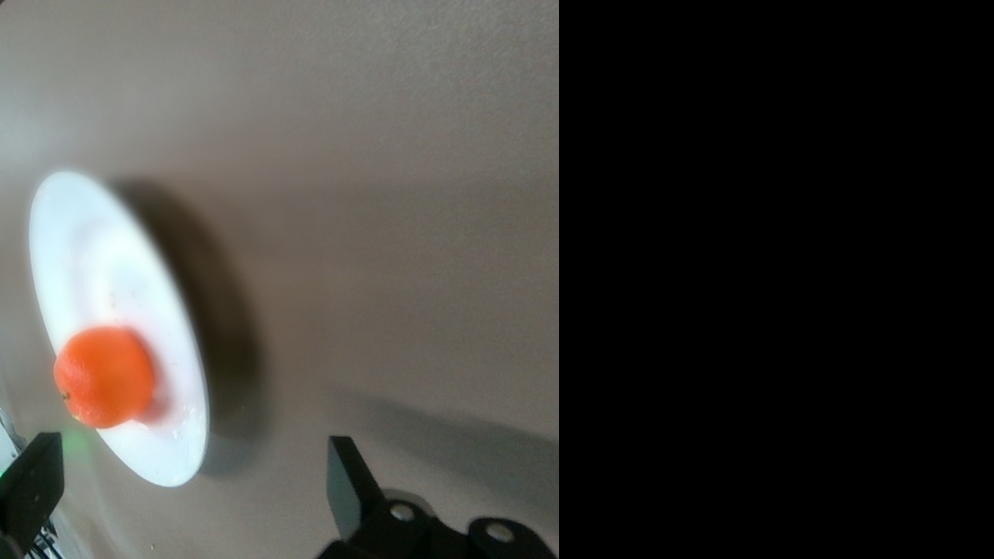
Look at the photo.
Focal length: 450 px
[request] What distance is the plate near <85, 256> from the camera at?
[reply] ~34.7 centimeters
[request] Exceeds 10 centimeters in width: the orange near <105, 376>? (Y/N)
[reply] N
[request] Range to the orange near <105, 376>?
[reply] ~30.0 centimeters
